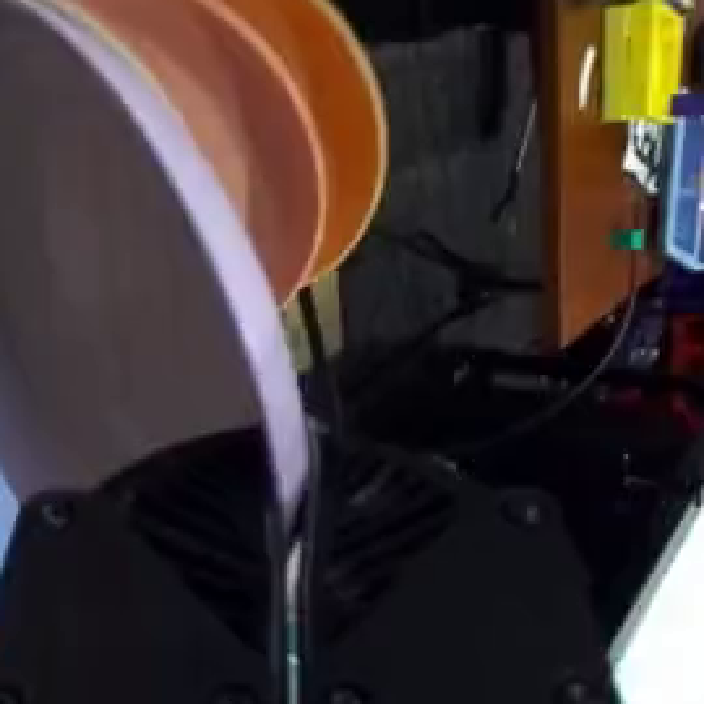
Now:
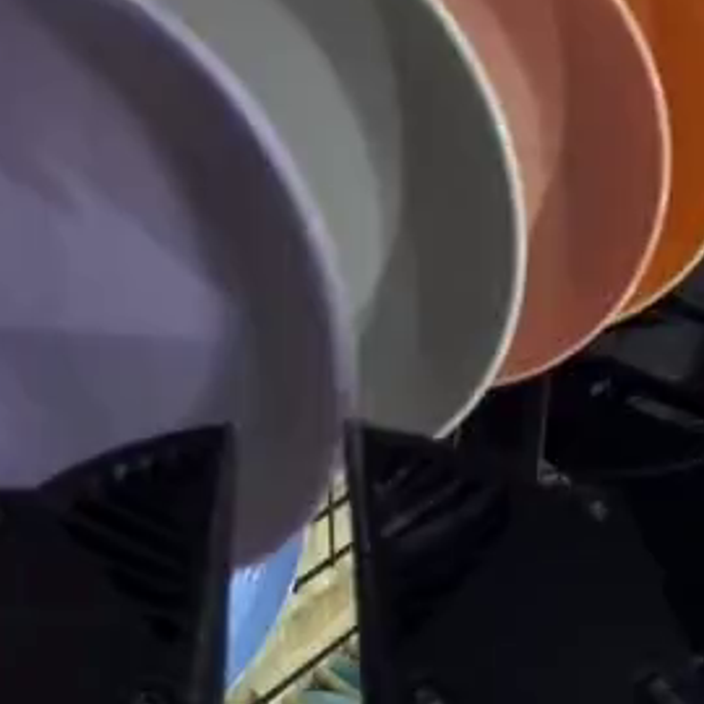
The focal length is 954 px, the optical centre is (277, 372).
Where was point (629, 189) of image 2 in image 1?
[297, 152]
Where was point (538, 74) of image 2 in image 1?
[215, 85]
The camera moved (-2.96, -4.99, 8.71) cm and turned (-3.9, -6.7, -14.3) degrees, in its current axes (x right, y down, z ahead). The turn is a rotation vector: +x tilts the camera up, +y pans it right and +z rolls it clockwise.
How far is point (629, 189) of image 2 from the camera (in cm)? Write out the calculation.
In image 1: (297, 152)
Lens distortion: small
Without the rotation = (297, 152) rotated by (3.9, 6.7, 14.3) degrees = (474, 106)
Parallax in x = 474 - 629 = -155 px
Pixels from centre = 474 - 277 = 197 px
Depth = (focal length * move right - pixels from centre * move ahead) / parallax = (954 * (-2.96) - 197 * 8.71) / (-155) = (-2823.84 - 1715.87) / (-155) = -4539.71 / (-155) = 29.3 cm
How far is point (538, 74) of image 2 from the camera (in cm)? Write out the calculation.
In image 1: (215, 85)
Lens distortion: small
Without the rotation = (215, 85) rotated by (3.9, 6.7, 14.3) degrees = (409, 19)
Parallax in x = 409 - 538 = -129 px
Pixels from centre = 409 - 277 = 132 px
Depth = (focal length * move right - pixels from centre * move ahead) / parallax = (954 * (-2.96) - 132 * 8.71) / (-129) = (-2823.84 - 1149.72) / (-129) = -3973.56 / (-129) = 30.8 cm
